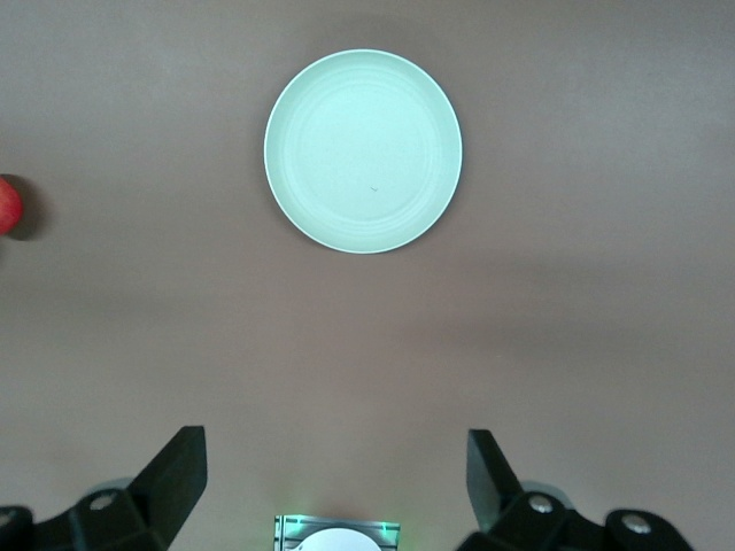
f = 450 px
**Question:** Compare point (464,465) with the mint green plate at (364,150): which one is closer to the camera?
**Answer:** The mint green plate at (364,150)

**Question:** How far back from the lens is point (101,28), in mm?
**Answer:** 492 millimeters

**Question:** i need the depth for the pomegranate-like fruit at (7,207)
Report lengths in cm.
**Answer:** 50.7 centimeters

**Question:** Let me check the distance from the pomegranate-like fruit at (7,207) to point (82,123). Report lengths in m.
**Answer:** 0.128 meters

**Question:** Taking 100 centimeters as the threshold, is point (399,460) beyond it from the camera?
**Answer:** No

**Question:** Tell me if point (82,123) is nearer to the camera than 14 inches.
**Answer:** No

